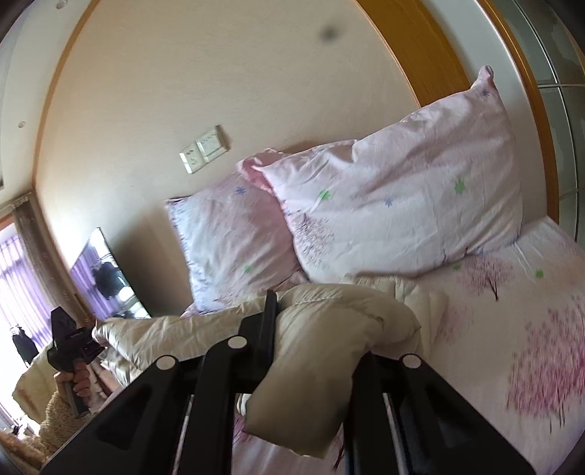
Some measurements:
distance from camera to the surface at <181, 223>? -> 0.706 m
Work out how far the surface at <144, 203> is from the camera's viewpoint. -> 0.832 m
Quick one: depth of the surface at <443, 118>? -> 0.283 m
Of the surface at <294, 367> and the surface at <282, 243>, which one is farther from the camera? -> The surface at <282, 243>
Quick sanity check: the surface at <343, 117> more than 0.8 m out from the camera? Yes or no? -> No
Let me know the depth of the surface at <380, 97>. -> 0.442 m
